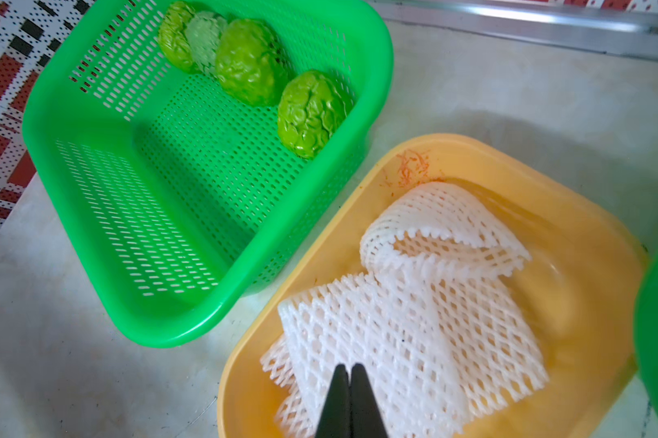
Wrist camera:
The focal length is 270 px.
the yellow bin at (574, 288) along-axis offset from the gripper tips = 3 inches
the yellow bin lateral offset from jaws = 6 inches to the right
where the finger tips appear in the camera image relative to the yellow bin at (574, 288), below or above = below
